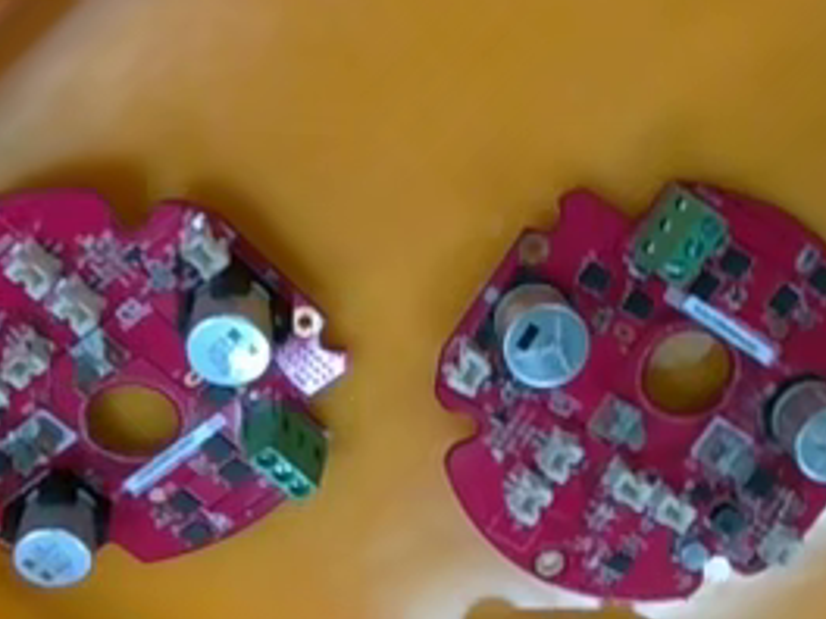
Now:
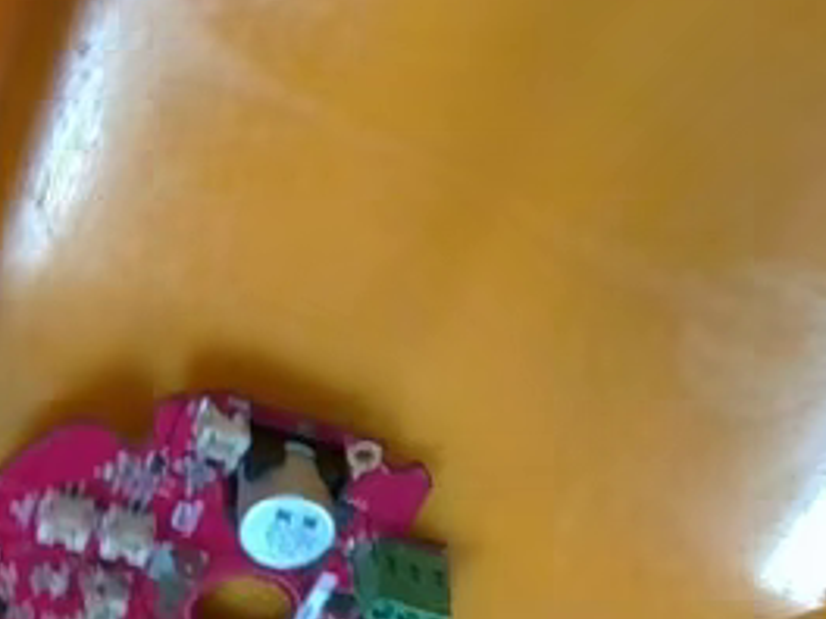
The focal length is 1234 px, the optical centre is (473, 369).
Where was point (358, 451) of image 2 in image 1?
[302, 315]
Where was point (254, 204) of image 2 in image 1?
[314, 73]
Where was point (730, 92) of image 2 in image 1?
[715, 148]
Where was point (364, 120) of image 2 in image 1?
[434, 45]
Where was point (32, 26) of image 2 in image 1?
out of view
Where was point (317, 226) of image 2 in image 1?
[355, 114]
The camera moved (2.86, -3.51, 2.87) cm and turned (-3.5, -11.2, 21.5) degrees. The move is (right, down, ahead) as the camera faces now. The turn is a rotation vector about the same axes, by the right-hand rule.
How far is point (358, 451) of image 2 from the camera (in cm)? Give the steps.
In image 1: (302, 315)
Lens distortion: small
Corrected for the turn = (302, 315) rotated by (3.5, 11.2, -21.5) degrees = (517, 263)
Shift in y = 263 - 451 = -188 px
Pixels from centre = 263 - 369 = -106 px
Depth = (focal length * move down - pixels from centre * move ahead) / shift = (1234 * (-3.51) - (-106) * 2.87) / (-188) = (-4331.34 - (-304.22)) / (-188) = -4027.12 / (-188) = 21.4 cm
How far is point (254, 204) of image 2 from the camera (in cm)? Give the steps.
In image 1: (314, 73)
Lens distortion: small
Corrected for the turn = (314, 73) rotated by (3.5, 11.2, -21.5) degrees = (439, 33)
Shift in x = 439 - 254 = 185 px
Pixels from centre = 439 - 473 = -34 px
Depth = (focal length * move right - pixels from centre * move ahead) / shift = (1234 * 2.86 - (-34) * 2.87) / 185 = (3529.24 - (-97.58)) / 185 = 3626.82 / 185 = 19.6 cm
